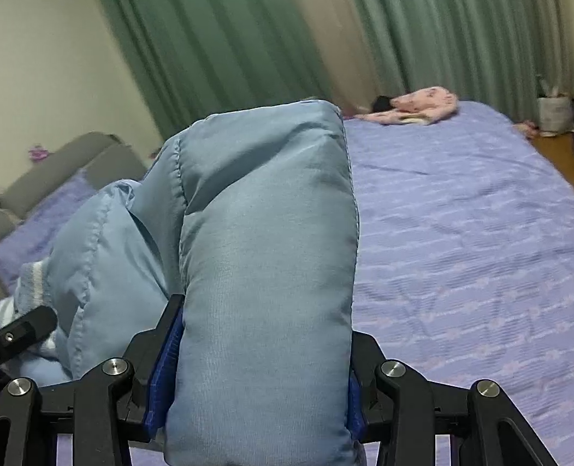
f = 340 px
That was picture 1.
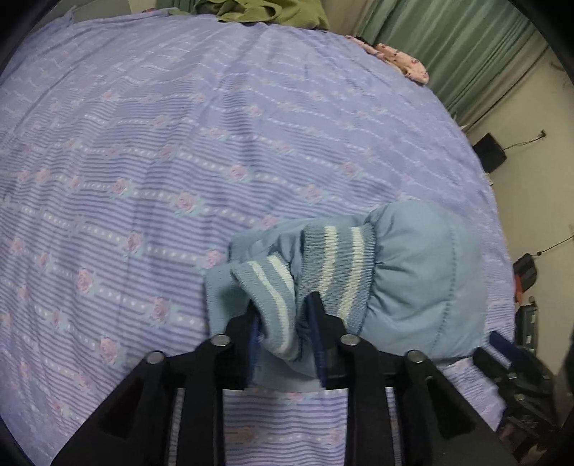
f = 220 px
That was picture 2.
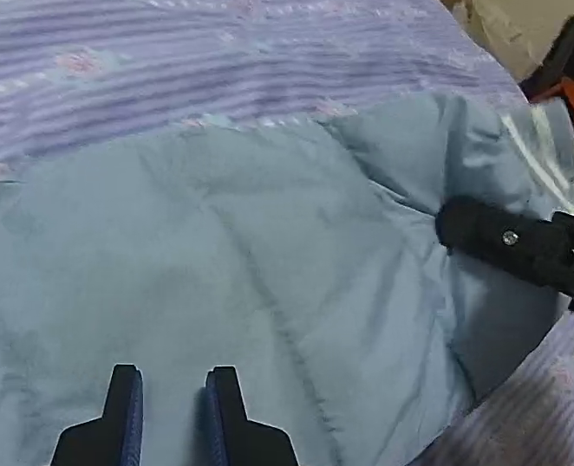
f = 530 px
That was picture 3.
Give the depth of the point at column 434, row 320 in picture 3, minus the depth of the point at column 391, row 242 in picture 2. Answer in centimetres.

8.0 cm

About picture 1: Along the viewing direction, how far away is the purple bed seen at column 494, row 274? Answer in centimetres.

roughly 56.8 cm

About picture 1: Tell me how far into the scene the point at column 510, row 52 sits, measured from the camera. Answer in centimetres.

roughly 164.3 cm

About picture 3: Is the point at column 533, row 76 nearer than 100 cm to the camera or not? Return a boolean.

false

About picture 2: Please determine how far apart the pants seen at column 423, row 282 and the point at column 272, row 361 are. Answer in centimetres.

roughly 12.3 cm

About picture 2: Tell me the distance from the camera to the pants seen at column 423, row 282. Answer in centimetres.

roughly 11.3 cm

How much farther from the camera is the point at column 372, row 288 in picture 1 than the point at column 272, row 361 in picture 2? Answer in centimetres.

49.4 cm

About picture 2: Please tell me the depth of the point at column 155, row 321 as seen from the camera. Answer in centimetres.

roughly 14.7 cm

